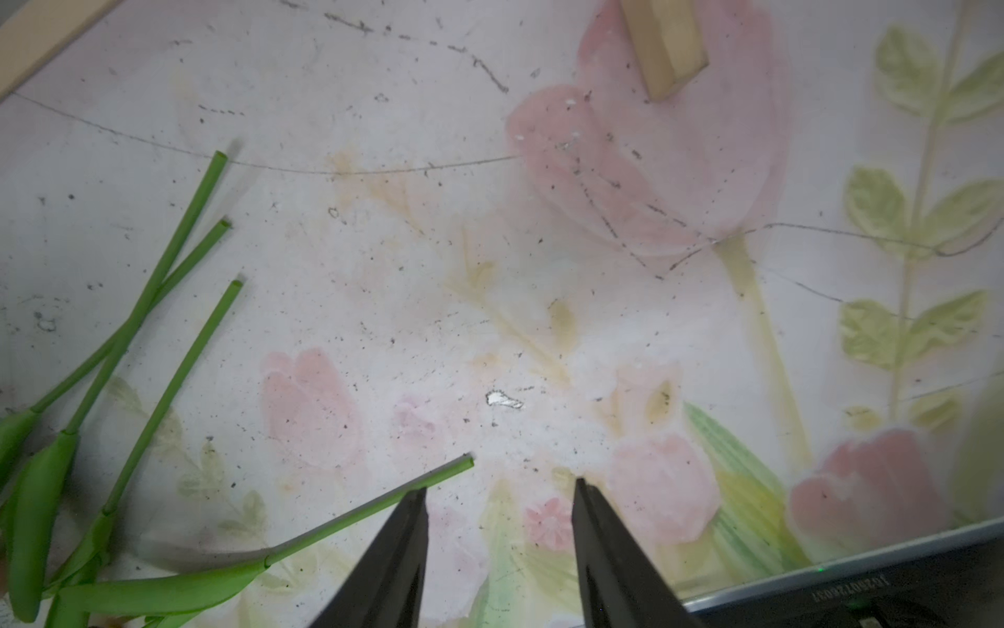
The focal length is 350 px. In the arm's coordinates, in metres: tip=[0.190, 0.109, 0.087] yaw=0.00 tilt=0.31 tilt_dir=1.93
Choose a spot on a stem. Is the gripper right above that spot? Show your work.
Stem: at (228, 297)
Spot straight below the gripper: (517, 388)
Offset right in the picture ≈ -0.143 m
Offset up in the picture ≈ 0.040 m
Picture right, in the arm's axes = (cos(yaw), sin(yaw)) = (cos(0.00), sin(0.00)) = (1.000, 0.000)
Picture up, in the arm's axes = (-sin(yaw), cos(yaw)) = (0.000, 1.000)
Move = offset right × picture right + offset up × picture up = -0.143 × (1.000, 0.000) + 0.040 × (0.000, 1.000) = (-0.143, 0.040) m
New position = tip + move = (0.190, 0.109) + (-0.143, 0.040) = (0.047, 0.149) m
Distance to move = √((-0.143)² + 0.040²) = 0.148 m
Lined up (within 0.02 m)? 0.148 ≥ 0.02, so no
